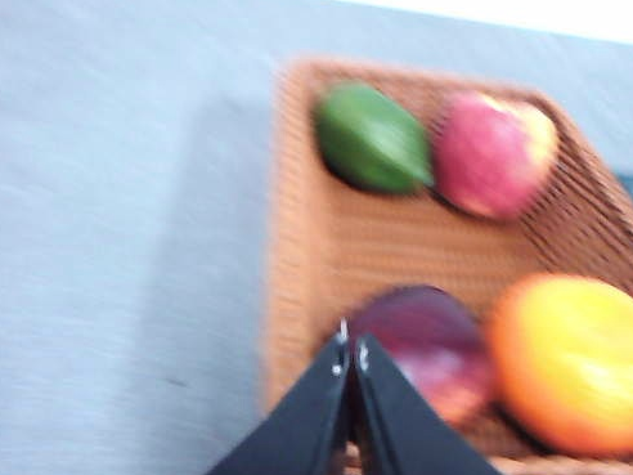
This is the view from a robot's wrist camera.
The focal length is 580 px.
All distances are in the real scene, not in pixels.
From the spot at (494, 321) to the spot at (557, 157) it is 17.0cm.
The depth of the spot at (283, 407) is 9.6cm.
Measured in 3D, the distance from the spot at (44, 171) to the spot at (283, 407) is 31.8cm.
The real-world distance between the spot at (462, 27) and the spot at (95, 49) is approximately 40.2cm.
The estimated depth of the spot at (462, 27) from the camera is 66.6cm.
